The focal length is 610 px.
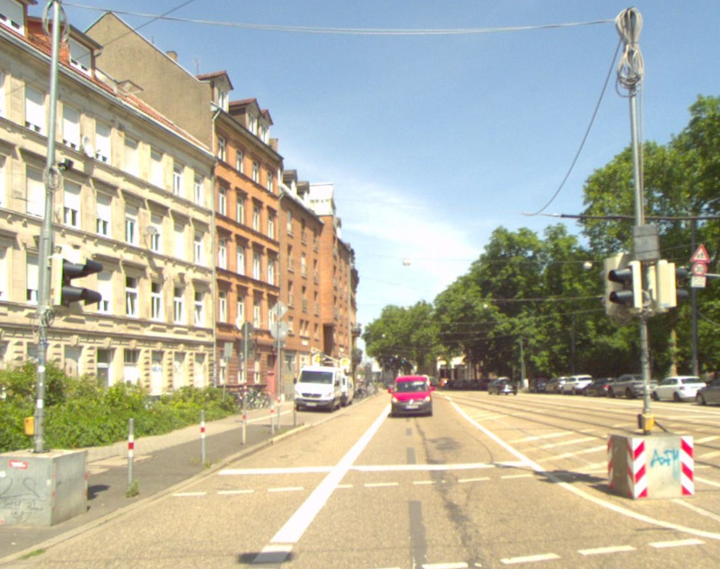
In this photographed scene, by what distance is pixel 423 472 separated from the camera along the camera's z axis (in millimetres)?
10314

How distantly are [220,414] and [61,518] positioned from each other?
17.5 m

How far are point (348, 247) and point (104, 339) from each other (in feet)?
128

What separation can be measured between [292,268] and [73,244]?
73.0 ft

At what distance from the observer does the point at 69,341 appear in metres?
26.2

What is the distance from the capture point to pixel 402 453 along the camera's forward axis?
43.3ft

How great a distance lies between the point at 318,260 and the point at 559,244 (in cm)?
3226

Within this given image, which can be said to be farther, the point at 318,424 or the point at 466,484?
the point at 318,424

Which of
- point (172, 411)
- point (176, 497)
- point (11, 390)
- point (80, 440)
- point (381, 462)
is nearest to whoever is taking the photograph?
point (176, 497)

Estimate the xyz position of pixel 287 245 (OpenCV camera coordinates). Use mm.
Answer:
(-5435, -2712, 47084)

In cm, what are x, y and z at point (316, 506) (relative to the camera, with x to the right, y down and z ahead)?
(-59, 298, 787)

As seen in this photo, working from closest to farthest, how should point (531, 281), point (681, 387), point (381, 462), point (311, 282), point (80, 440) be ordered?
point (381, 462), point (80, 440), point (681, 387), point (311, 282), point (531, 281)

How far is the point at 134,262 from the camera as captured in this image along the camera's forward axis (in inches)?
1203

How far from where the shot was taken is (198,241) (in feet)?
122

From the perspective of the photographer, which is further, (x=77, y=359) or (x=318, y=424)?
(x=77, y=359)

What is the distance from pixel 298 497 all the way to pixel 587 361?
58.4 meters

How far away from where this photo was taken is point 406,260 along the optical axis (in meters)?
37.7

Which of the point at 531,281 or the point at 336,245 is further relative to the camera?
the point at 531,281

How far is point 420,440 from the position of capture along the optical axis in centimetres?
1609

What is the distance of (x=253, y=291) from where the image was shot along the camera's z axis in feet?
136

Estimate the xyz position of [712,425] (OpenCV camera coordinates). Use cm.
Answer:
(1104, 439, 1826)

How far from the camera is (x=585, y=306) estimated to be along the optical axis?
5481 centimetres

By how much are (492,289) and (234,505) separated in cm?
7000
